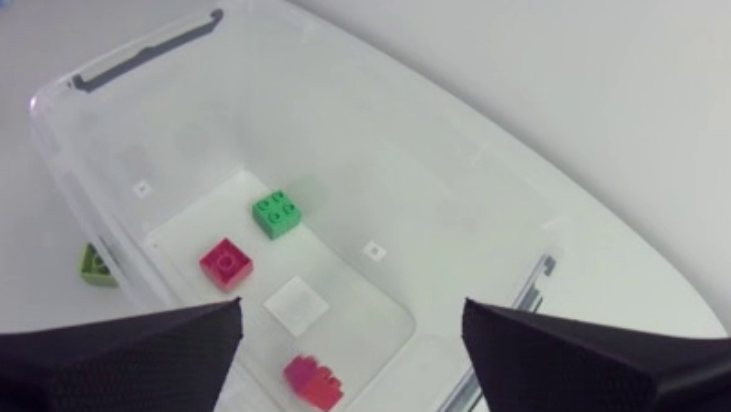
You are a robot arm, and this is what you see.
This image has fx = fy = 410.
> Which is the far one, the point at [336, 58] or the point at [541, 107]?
The point at [541, 107].
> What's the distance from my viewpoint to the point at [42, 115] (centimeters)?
Around 17.9 cm.
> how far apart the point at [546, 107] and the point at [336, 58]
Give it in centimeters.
Around 33.2 cm.
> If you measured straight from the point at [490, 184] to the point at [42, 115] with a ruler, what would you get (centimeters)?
Around 26.4 cm.
